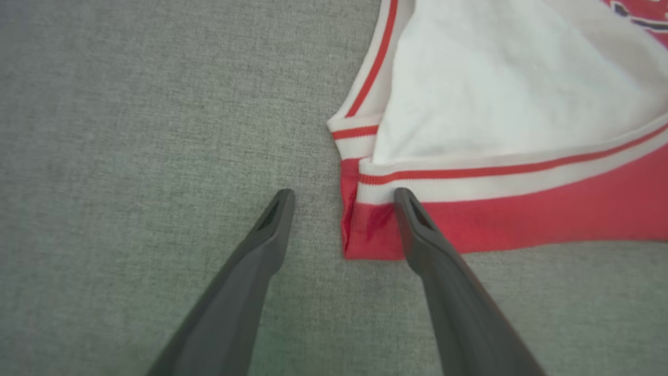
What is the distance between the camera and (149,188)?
0.098m

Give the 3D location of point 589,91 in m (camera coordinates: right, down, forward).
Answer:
(0.116, -0.039, 0.110)

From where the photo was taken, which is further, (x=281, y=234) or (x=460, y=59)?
(x=460, y=59)

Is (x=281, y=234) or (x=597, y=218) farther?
(x=597, y=218)

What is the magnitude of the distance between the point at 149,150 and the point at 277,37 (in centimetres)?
7.2

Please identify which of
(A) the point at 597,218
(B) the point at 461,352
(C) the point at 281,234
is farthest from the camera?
(A) the point at 597,218

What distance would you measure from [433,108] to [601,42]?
0.099m

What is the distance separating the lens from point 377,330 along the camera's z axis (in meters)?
0.097

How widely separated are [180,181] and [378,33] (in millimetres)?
106

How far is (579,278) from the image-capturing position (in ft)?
0.339

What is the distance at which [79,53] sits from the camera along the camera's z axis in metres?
0.107

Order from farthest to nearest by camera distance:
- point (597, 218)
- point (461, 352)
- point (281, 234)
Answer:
1. point (597, 218)
2. point (281, 234)
3. point (461, 352)

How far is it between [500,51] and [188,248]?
0.510 feet

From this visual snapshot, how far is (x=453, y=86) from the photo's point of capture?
0.107 m

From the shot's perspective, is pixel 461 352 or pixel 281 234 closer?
pixel 461 352

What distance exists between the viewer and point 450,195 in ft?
0.334

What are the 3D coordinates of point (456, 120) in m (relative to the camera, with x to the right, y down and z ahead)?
(0.050, -0.024, 0.104)

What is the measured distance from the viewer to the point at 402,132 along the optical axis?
10.1 cm

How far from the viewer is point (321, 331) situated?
95 millimetres

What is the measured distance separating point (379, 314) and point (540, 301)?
2.67 inches

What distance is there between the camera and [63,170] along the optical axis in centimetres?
9.7

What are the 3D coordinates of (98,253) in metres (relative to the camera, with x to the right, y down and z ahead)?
(-0.089, 0.029, 0.093)

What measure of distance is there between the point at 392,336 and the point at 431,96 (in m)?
0.096
